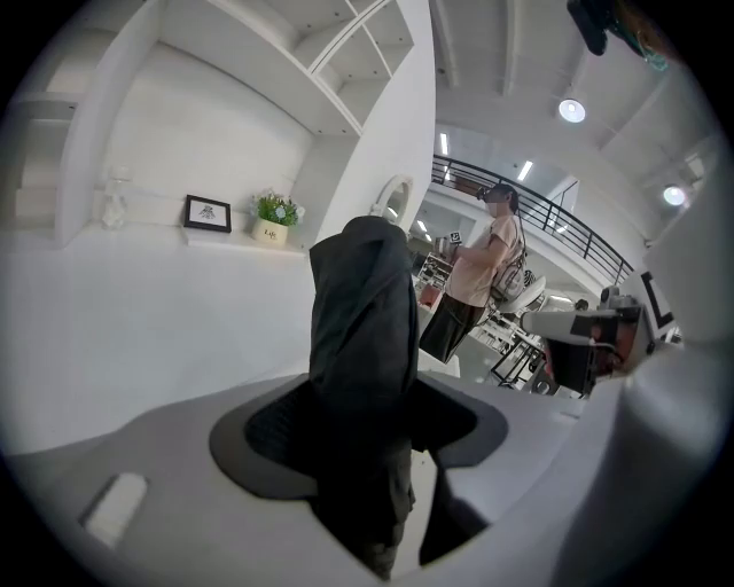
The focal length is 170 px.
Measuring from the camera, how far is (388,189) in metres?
1.259

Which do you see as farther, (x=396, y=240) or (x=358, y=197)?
(x=358, y=197)

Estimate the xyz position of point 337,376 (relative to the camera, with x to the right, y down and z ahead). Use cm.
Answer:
(-1.3, 4.7, 8.7)

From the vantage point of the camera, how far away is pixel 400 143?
1.114 metres

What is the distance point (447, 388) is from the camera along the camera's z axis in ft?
0.260

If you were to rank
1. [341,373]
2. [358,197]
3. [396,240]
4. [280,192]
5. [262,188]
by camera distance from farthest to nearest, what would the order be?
[358,197] > [280,192] > [262,188] > [396,240] > [341,373]

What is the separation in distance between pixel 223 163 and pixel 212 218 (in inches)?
7.34

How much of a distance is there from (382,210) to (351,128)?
2.800ft

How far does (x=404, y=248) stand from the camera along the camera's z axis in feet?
0.370

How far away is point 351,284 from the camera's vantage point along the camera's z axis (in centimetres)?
9.8

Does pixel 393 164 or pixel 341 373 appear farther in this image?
pixel 393 164

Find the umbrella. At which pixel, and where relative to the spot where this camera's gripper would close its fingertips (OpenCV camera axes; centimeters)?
(364,334), offset (-0.7, -3.1, -2.4)

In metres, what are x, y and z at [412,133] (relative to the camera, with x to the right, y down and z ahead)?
(0.428, -1.349, 1.154)

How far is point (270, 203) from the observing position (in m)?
0.485

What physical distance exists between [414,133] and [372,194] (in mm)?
772

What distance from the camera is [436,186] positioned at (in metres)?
3.631

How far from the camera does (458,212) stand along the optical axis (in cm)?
355.1

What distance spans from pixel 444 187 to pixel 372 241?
4632 mm
